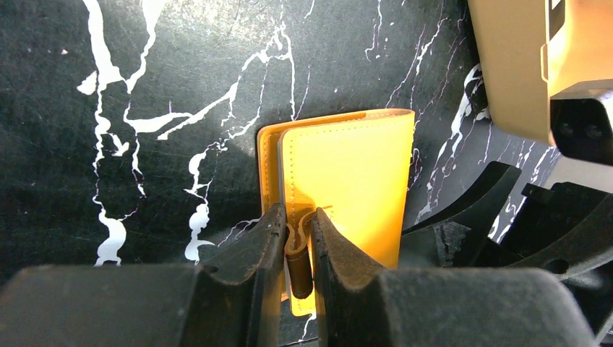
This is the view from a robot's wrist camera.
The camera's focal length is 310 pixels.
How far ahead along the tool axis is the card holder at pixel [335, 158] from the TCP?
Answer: about 1.6 cm
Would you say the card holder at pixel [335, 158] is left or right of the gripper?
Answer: right
